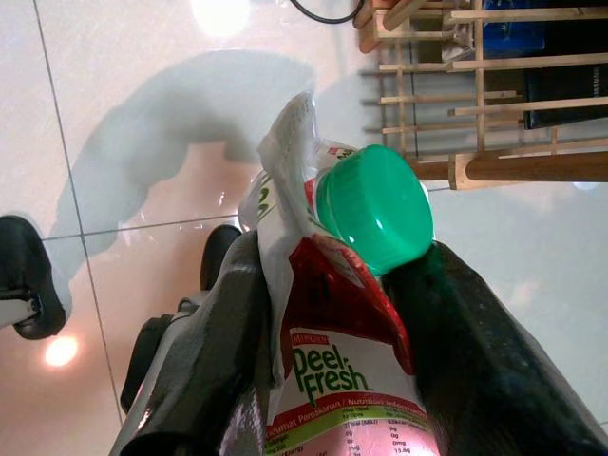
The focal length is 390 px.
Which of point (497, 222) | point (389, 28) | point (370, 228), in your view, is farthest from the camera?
point (497, 222)

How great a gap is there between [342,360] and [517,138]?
0.718 m

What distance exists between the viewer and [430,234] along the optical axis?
0.078 meters

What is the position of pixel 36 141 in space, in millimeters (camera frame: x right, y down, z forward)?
(-397, -125, 569)

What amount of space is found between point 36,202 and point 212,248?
0.892 ft

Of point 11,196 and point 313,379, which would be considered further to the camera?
point 11,196

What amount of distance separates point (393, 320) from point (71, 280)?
66.4 cm

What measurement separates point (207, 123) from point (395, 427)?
0.587 m

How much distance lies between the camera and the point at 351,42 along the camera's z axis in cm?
61.3

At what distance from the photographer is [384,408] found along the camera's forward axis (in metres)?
0.084

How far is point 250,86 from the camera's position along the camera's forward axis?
605mm

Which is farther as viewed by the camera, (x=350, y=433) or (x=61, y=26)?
(x=61, y=26)

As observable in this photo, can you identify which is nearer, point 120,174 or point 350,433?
point 350,433

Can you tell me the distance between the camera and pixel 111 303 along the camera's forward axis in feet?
2.048

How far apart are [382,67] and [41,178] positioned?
1.837 feet

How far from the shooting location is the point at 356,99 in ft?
2.061

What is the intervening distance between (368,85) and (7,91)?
542 mm

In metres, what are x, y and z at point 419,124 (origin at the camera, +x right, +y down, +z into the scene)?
(0.199, -0.170, 0.649)

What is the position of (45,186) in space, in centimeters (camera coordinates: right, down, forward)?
(-39.2, -5.8, 57.9)

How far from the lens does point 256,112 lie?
0.613 m

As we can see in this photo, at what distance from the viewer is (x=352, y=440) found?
0.083 m

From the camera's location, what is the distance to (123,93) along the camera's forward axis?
1.903 feet

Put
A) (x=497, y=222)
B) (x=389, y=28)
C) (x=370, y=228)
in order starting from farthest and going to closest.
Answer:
(x=497, y=222) → (x=389, y=28) → (x=370, y=228)
